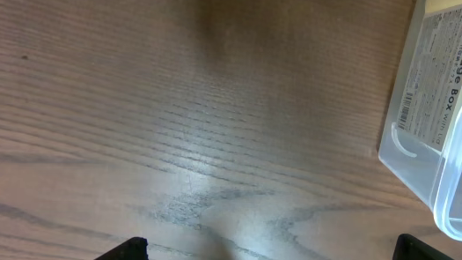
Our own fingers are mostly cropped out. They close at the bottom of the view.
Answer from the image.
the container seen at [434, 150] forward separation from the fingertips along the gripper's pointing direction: 7.5 cm
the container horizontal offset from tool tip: right by 9.7 cm
